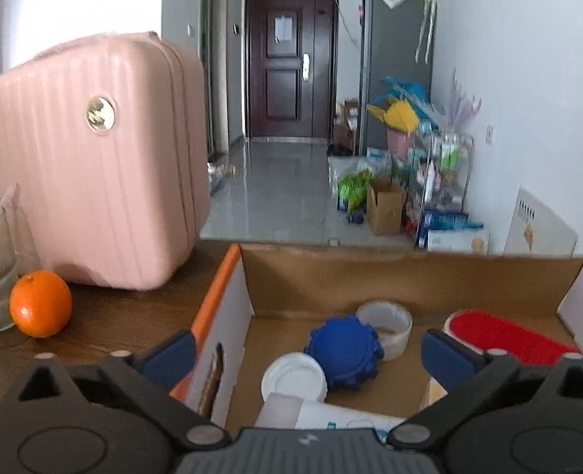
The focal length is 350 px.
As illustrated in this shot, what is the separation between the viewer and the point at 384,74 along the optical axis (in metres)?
2.55

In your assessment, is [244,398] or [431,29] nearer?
[244,398]

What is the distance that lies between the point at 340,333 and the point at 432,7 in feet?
9.55

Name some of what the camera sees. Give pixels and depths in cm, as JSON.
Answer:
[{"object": "box", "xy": [412, 275], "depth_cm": 27.4}, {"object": "white lid", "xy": [293, 378], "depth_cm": 21.1}, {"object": "blue ridged cap", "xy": [344, 351], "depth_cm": 22.4}, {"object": "tape roll", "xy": [385, 320], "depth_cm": 26.5}, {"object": "dark wooden counter", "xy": [123, 314], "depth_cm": 30.2}, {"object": "pink suitcase", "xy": [76, 177], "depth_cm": 26.4}]

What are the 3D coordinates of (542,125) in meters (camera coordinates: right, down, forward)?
(0.925, -0.424, 1.019)

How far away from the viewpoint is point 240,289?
0.27 meters

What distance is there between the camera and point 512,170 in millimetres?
1265

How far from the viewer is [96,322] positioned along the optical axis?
28.8 cm

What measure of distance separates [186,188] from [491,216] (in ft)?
5.09

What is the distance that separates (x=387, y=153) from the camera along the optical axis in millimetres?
2618

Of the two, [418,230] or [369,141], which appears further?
[369,141]

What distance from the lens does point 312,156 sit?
3.87 meters

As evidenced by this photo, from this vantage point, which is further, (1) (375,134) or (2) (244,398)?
(1) (375,134)

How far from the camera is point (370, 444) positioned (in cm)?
5.5

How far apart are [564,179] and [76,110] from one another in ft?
4.15

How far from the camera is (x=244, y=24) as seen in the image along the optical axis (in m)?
3.97

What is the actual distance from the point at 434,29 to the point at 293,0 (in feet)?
7.55

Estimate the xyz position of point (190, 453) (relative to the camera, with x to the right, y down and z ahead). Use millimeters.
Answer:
(-20, 40, 55)
